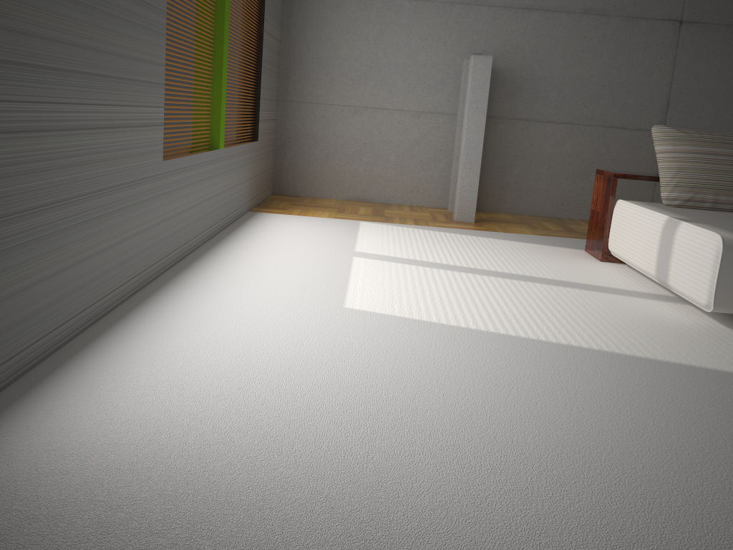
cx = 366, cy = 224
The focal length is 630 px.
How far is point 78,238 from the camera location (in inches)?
102

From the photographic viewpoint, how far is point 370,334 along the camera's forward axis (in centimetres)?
298

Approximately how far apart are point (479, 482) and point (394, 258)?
2.84 meters

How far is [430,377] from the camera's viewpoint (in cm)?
253

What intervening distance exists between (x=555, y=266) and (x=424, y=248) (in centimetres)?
100

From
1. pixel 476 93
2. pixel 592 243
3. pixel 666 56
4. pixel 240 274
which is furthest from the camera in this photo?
pixel 666 56

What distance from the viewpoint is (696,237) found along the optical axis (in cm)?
368

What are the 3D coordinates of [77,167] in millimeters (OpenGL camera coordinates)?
(-1158, 229, -2536)

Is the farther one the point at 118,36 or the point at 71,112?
the point at 118,36

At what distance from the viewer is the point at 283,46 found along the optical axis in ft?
23.6

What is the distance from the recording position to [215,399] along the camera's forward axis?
7.19 feet

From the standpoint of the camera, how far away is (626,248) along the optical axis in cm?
466

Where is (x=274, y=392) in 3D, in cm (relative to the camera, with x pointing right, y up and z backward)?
(-33, -61, -228)

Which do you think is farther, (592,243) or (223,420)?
(592,243)

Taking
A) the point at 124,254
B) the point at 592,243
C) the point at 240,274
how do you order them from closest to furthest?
the point at 124,254
the point at 240,274
the point at 592,243

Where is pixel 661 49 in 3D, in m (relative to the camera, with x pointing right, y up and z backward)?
(3.30, 1.96, -7.10)

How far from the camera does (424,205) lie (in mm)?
7458

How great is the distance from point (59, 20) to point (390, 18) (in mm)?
5244

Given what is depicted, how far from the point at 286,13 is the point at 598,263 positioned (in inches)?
172

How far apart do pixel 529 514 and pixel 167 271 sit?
8.76ft

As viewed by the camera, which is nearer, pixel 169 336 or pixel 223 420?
pixel 223 420

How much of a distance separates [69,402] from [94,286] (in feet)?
2.60

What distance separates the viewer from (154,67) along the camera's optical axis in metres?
3.29
